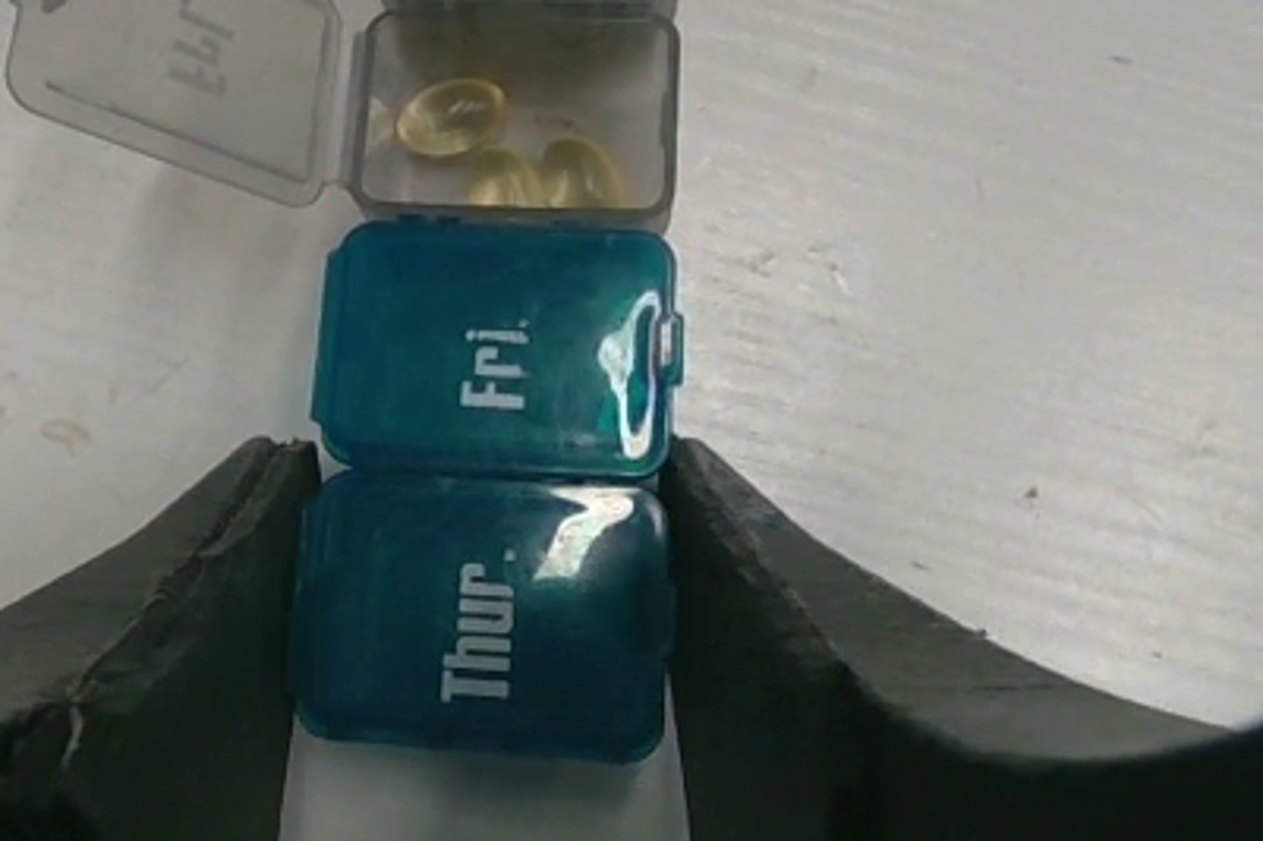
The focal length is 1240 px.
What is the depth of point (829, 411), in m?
0.154
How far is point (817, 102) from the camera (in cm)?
16.6
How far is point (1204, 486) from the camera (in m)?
0.147
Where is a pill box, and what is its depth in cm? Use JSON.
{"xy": [470, 615], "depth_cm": 12.8}
